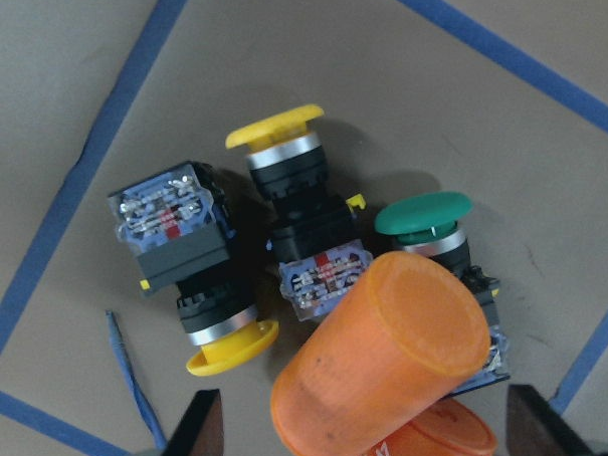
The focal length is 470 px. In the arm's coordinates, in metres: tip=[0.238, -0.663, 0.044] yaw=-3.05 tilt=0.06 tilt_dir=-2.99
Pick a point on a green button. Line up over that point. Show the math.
Green button: pixel (425, 218)
Going straight down, the gripper lands at: (360, 397)
Gap right in the image: about 0.027 m
Gap up in the image: about 0.060 m
Image right, in the arm's axes = (cos(yaw), sin(yaw)) = (cos(-3.05), sin(-3.05)) = (-0.996, -0.091)
Image up, in the arm's axes = (-sin(yaw), cos(yaw)) = (0.091, -0.996)
Move = gap right * image right + gap up * image up = 0.027 * (-0.996, -0.091) + 0.060 * (0.091, -0.996) = (-0.021, -0.062) m
Goal = tip + move = (0.238, -0.663) + (-0.021, -0.062) = (0.217, -0.725) m
Length of the move = sqrt((-0.021)^2 + (-0.062)^2) = 0.065 m
Lined up before the move (within 0.02 m)? 0.065 >= 0.02, so no
